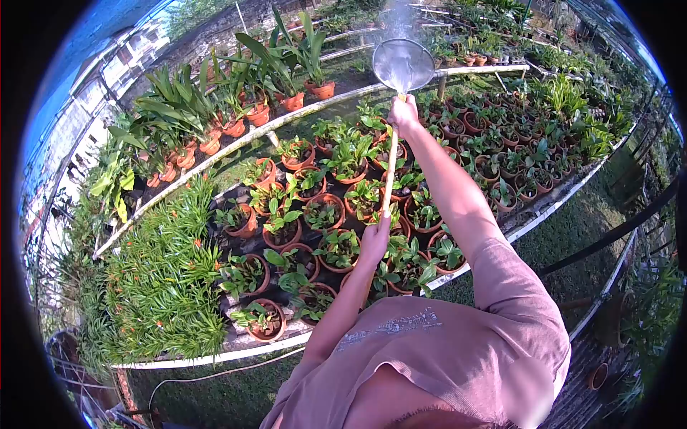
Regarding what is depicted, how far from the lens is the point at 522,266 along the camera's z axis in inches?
9.25

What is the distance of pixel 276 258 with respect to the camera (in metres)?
0.73

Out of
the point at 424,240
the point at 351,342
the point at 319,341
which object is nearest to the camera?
the point at 351,342

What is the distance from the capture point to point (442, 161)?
15.88 inches

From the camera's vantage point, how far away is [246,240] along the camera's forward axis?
3.330ft

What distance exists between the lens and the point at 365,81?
2.57 m

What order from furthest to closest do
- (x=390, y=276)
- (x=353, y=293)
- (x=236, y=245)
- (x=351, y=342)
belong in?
(x=236, y=245) → (x=390, y=276) → (x=353, y=293) → (x=351, y=342)

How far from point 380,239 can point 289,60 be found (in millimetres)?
1455

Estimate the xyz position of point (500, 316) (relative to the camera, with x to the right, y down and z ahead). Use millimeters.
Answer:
(168, 114, 199)

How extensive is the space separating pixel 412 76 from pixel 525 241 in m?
1.57

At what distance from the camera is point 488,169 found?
2.982 ft

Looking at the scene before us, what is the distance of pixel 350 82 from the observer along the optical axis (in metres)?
2.58

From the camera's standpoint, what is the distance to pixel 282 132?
2.13 m

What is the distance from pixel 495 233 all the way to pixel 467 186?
0.354 ft

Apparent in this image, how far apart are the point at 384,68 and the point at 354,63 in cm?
279.1

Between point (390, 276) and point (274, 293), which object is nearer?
point (390, 276)

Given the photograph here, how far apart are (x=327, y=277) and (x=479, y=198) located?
0.69 meters

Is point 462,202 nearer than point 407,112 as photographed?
Yes

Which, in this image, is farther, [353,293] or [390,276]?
[390,276]

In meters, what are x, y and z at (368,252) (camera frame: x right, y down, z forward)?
(0.027, 0.075, 0.495)

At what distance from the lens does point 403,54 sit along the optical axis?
54.3 centimetres

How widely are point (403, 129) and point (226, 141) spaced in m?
2.22

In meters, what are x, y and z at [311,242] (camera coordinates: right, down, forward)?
(-0.205, 0.106, 0.997)
